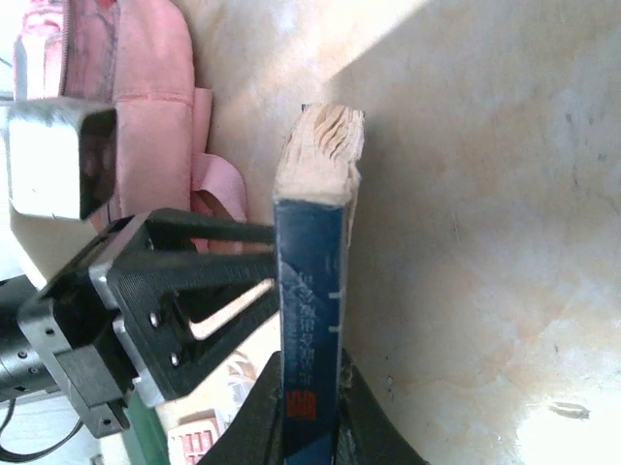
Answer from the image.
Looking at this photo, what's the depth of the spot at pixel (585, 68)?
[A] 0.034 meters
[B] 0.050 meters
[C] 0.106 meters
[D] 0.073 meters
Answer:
[C] 0.106 meters
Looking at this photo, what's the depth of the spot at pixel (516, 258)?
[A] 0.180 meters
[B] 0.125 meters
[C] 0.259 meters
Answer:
[B] 0.125 meters
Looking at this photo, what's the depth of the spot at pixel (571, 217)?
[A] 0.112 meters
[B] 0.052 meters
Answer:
[A] 0.112 meters
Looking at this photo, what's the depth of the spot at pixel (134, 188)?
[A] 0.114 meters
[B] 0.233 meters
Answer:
[B] 0.233 meters
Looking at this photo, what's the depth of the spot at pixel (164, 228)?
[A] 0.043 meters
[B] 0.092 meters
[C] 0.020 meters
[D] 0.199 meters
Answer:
[D] 0.199 meters
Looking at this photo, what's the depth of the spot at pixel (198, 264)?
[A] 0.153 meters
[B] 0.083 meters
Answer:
[A] 0.153 meters
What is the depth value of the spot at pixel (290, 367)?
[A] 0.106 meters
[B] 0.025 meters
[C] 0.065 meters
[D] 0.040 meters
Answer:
[C] 0.065 meters
